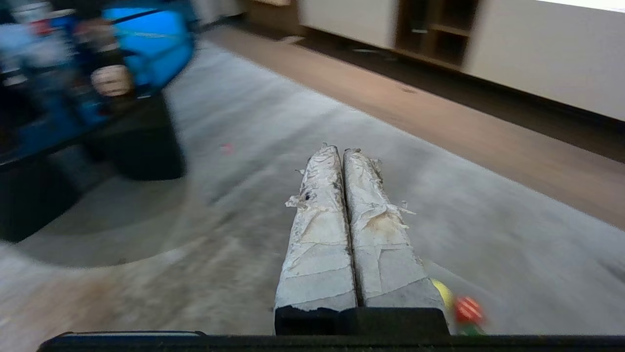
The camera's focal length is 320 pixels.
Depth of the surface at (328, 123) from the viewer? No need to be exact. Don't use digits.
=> one hundred thirty centimetres
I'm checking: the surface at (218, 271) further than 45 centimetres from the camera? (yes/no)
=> yes
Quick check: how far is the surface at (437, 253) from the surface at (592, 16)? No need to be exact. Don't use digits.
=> eighty-nine centimetres
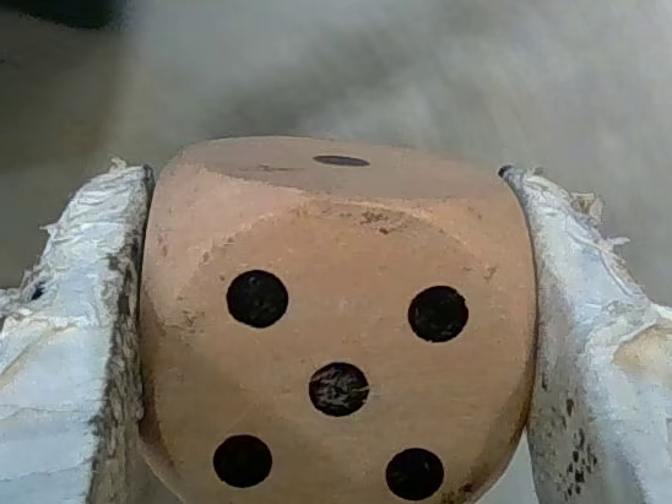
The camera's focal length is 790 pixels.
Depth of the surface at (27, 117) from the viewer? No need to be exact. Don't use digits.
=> seventy-six centimetres
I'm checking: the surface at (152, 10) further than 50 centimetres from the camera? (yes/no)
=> yes
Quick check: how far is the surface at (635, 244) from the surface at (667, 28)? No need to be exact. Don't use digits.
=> twenty-two centimetres
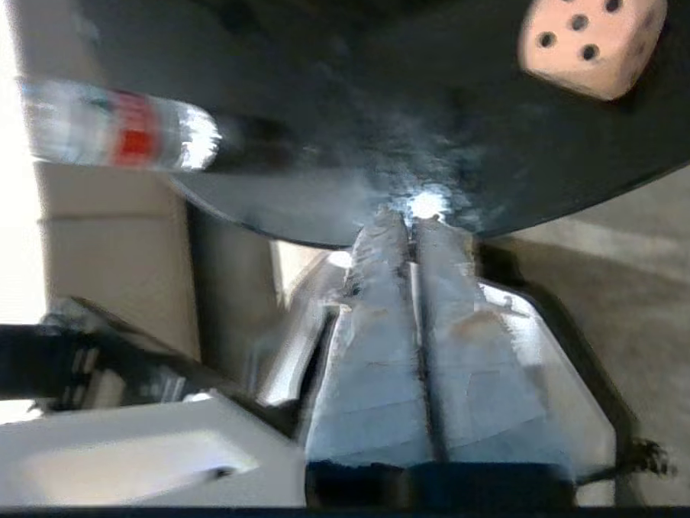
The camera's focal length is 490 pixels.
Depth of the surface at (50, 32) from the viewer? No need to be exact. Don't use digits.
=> eighty-six centimetres
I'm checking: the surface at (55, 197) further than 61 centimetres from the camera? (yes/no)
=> yes
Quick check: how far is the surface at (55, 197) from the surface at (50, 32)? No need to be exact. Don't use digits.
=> twenty-nine centimetres
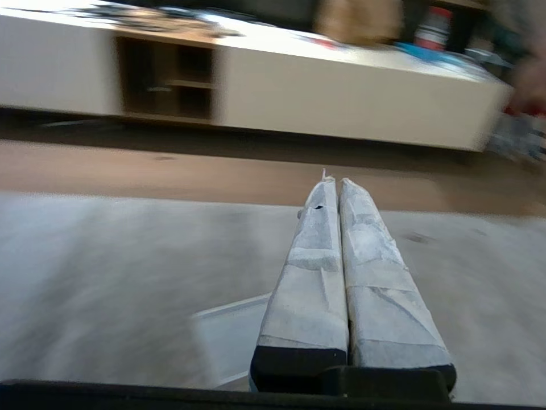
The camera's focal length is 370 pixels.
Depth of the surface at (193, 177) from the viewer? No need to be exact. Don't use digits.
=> one hundred thirty-five centimetres
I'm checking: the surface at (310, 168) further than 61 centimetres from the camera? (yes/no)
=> yes
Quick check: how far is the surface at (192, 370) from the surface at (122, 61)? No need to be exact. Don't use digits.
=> one hundred six centimetres
